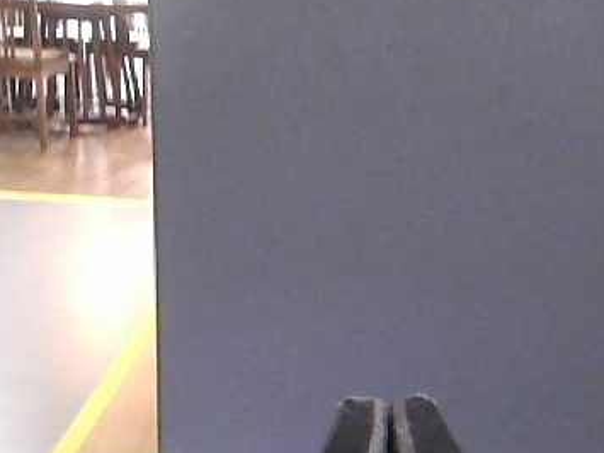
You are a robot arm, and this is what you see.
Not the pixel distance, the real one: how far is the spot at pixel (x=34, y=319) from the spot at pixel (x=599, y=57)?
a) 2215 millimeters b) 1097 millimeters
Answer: a
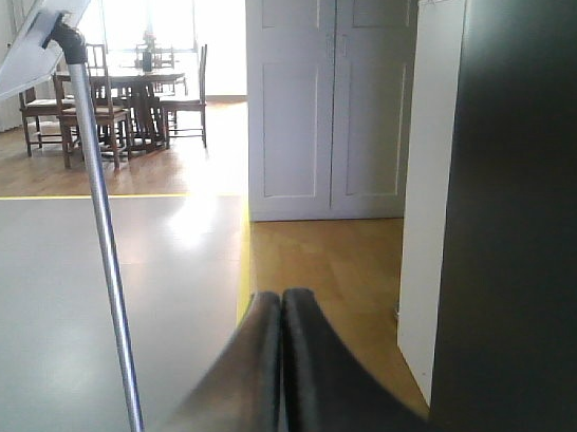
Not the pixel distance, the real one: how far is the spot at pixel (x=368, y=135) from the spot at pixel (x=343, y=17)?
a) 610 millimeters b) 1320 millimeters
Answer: a
